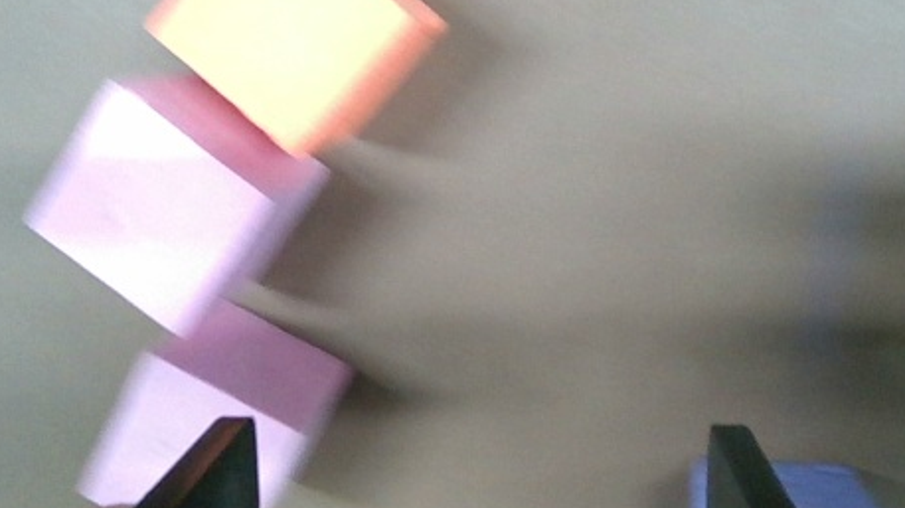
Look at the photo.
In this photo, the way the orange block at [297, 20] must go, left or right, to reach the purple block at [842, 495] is right.
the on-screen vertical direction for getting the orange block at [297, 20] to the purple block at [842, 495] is down
